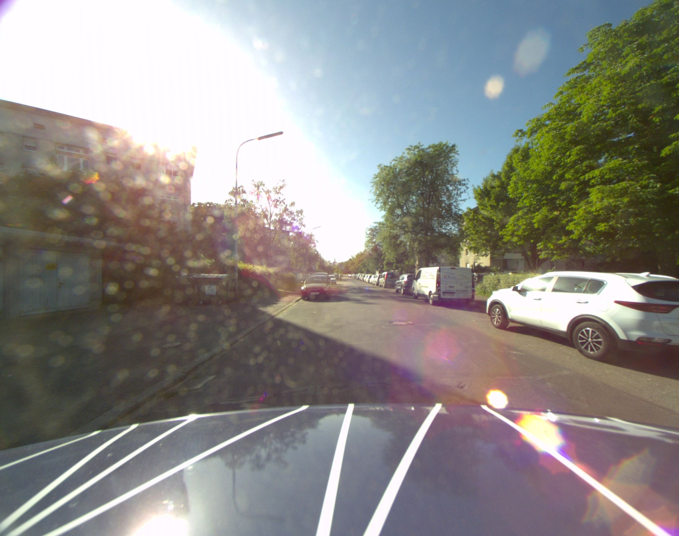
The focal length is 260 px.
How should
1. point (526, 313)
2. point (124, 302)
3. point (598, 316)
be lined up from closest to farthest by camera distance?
point (598, 316) < point (526, 313) < point (124, 302)

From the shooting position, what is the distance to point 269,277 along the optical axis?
19675 millimetres

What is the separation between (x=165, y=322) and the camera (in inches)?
344

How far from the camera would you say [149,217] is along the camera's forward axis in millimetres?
13074

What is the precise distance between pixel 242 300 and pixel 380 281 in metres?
21.6

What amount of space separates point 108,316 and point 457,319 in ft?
42.5

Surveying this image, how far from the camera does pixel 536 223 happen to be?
9.61m

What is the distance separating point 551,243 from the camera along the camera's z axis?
9819 millimetres

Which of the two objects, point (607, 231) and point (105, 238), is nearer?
point (607, 231)

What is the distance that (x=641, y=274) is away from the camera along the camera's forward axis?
1625cm

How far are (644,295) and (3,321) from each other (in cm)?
1628

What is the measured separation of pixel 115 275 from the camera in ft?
40.0

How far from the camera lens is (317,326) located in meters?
8.37

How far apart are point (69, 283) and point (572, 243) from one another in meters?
19.1

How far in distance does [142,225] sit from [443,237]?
30966 mm

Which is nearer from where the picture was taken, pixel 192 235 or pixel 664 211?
pixel 664 211

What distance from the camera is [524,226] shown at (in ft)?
33.7

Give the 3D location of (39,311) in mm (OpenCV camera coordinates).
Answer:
(-10567, 1555, 9629)

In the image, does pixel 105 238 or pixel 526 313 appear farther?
pixel 105 238

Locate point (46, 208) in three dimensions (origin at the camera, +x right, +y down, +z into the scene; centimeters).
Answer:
(-1167, -236, 1101)

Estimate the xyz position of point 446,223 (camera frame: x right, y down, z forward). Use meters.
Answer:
(14.92, -6.09, 35.13)

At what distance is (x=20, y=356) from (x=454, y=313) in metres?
12.6

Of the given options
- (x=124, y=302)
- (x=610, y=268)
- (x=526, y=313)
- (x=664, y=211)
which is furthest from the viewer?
(x=610, y=268)
